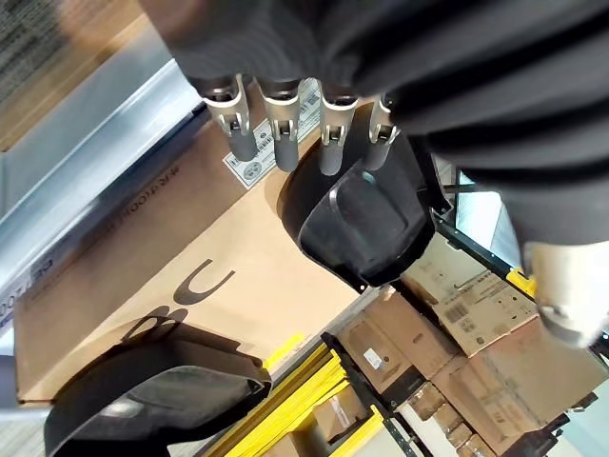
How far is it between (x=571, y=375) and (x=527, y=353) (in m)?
0.146

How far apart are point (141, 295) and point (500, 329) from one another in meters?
1.327

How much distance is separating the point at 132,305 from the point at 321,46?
0.841 feet

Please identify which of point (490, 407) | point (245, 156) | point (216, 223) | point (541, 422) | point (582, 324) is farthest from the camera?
point (490, 407)

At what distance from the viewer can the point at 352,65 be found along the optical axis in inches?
2.43

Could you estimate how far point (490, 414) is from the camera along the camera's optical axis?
1378 mm

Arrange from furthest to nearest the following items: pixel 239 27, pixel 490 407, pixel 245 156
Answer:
1. pixel 490 407
2. pixel 245 156
3. pixel 239 27

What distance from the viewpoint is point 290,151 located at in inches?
6.07

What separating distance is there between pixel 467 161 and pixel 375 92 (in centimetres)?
2.6

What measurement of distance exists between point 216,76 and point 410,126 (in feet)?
0.180

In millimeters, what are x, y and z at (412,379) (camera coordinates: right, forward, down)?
(539, 1575, 706)

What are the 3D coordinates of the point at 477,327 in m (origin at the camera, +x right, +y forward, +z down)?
(0.681, 1.215, 0.334)

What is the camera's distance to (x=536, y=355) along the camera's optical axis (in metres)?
1.134

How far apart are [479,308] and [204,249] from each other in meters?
1.294

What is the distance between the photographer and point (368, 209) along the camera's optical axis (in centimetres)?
35.8

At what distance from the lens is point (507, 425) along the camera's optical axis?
128.2 centimetres

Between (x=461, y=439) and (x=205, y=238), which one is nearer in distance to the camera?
(x=205, y=238)

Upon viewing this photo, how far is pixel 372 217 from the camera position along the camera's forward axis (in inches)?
14.55

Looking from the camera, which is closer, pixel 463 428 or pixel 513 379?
pixel 513 379

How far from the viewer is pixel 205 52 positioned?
0.071 meters

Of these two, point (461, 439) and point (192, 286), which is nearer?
point (192, 286)

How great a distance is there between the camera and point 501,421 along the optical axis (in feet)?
4.318

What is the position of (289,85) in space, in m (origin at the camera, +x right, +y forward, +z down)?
(-0.007, 0.101, -0.055)
